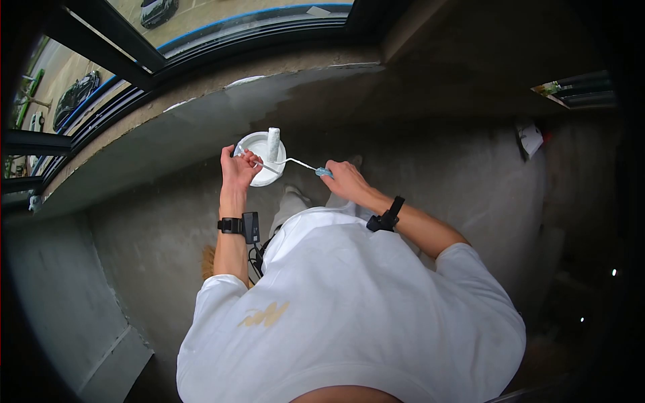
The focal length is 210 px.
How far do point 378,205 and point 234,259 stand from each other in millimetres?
345

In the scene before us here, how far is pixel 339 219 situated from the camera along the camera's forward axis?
0.495 m

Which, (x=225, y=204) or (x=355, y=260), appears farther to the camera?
(x=225, y=204)

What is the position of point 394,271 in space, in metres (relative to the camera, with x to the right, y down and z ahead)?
(0.111, 0.112, 0.263)

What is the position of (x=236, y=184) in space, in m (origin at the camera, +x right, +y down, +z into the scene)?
(-0.191, -0.019, 0.470)

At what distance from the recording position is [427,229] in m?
0.388

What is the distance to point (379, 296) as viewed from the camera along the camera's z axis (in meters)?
0.215

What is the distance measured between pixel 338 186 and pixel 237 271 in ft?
1.000

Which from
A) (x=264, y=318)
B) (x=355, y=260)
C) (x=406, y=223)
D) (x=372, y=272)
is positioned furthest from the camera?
(x=406, y=223)

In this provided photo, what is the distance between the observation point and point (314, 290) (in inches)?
9.87

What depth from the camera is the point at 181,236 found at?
154.0 centimetres

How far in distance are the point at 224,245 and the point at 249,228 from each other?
2.94 inches

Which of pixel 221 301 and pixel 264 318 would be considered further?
pixel 221 301

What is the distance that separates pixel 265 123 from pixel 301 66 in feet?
1.487

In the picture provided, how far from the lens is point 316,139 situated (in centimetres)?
137.6

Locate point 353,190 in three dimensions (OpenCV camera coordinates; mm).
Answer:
(86, -5, 467)

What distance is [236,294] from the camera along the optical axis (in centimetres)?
35.5

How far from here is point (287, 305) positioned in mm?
232

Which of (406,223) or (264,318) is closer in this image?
(264,318)

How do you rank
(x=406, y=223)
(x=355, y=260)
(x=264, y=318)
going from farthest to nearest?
(x=406, y=223)
(x=355, y=260)
(x=264, y=318)

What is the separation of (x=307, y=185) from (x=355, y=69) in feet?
3.991

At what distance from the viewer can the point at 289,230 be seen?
1.632 ft

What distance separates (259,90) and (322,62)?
212mm
